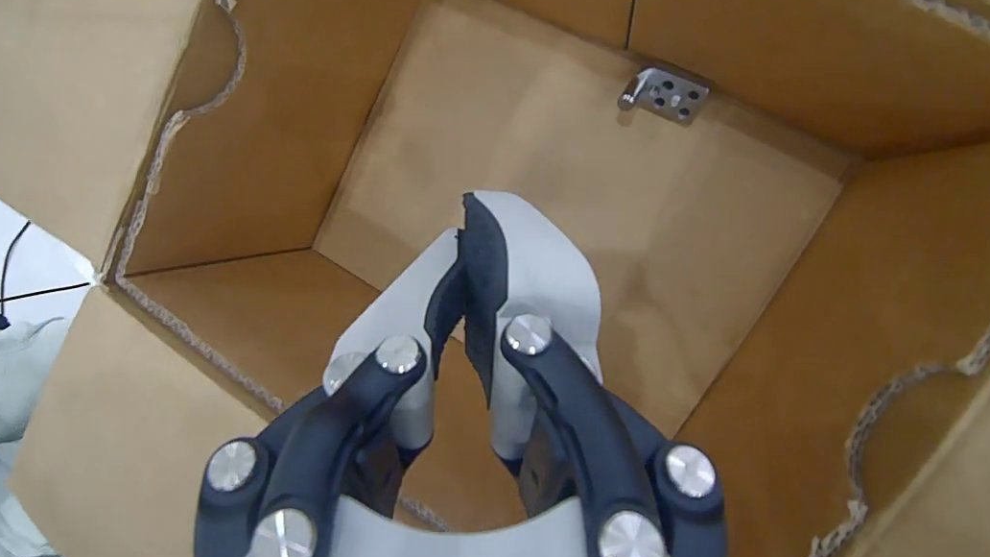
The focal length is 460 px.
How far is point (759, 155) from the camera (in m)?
0.27
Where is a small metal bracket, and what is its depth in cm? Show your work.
Pixel: (667, 93)
Edge pixels: (629, 85), (702, 103)
Size in pixels = sqrt((702 - 629)^2 + (103 - 85)^2) = 75 px
Real size: about 4.6 cm
Depth = focal length * real size / size in pixels = 460 * 4.6 / 75 = 28.2 cm
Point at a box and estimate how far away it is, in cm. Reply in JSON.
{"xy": [311, 30], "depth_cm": 25.3}
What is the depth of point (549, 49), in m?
0.30
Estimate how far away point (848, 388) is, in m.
0.15
